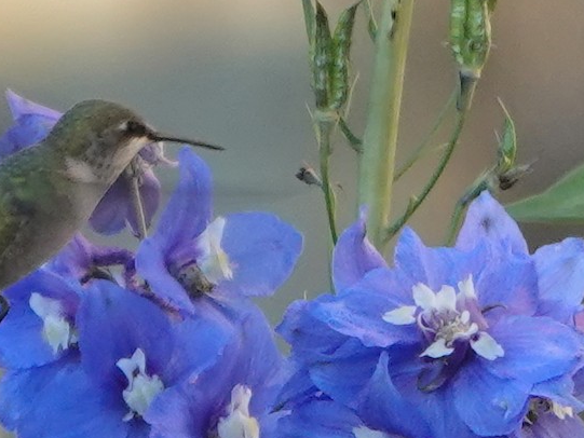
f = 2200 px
1. Give the true size of the seed pod located at x=341, y=60 along its longest axis. I need it in m. A rough figure will do. Just the number.
0.02
